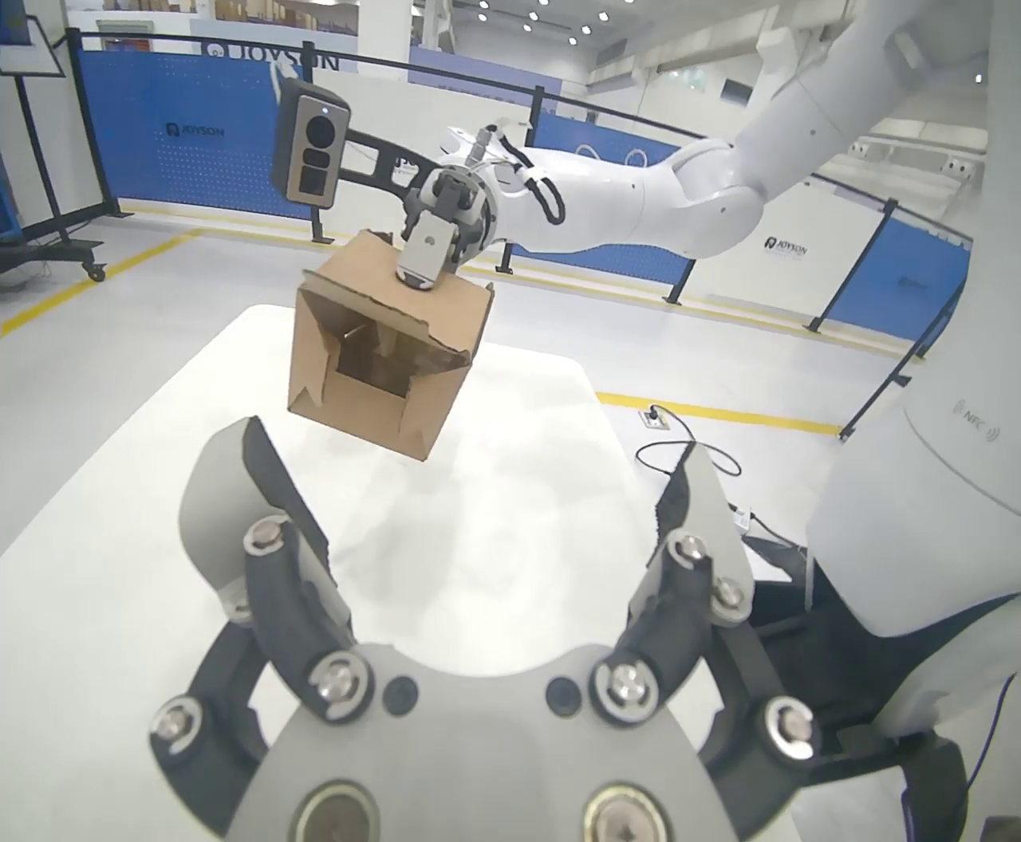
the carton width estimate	8cm
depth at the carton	20cm
